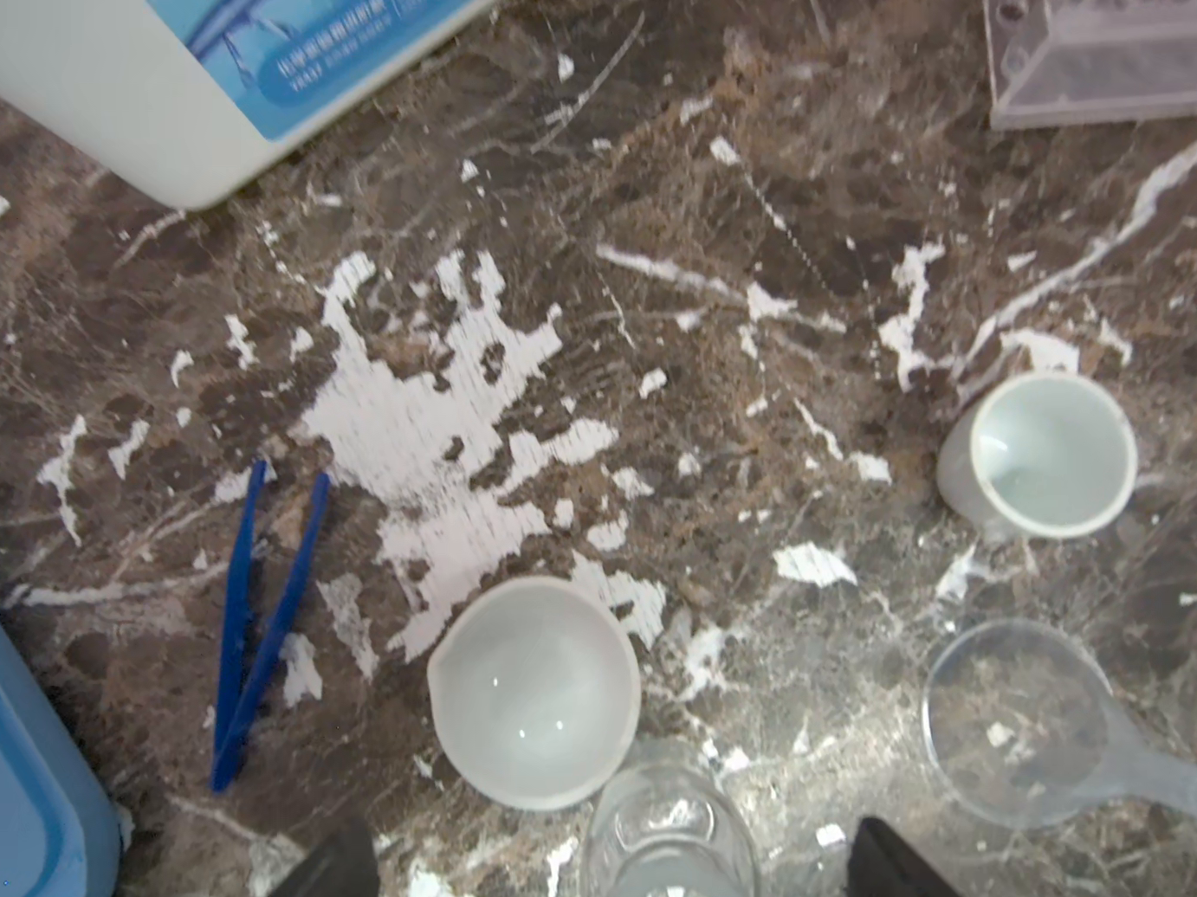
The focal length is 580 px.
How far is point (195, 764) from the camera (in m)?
0.207
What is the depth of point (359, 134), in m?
0.224
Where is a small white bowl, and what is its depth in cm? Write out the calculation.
Location: (533, 673)
Endpoints: (459, 617), (613, 772)
Apparent span = √((613 − 459)² + (772 − 617)²) = 218 px
Physical span ≈ 6.5 cm
Distance = focal length × physical span / apparent span = 580 × 6.5 / 218 = 17.3 cm
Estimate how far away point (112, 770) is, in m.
0.208
